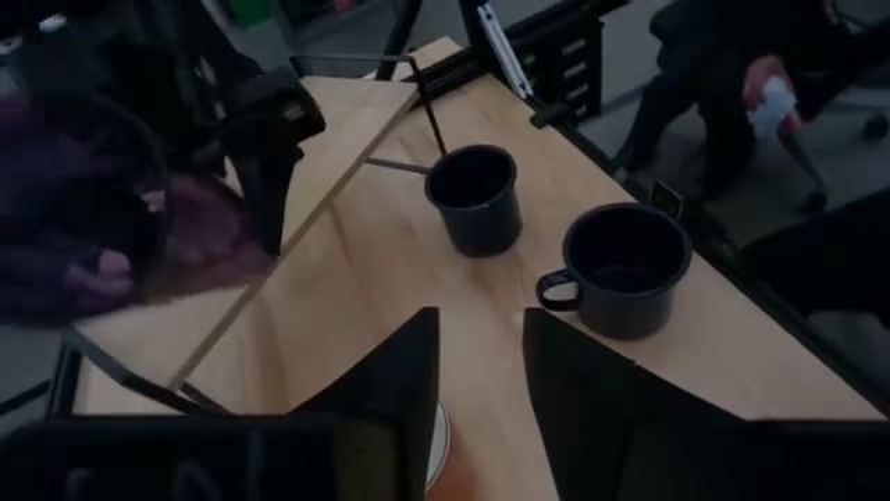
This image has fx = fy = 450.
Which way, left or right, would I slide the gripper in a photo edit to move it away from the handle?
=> left
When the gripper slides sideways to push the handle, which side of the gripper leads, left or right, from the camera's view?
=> right
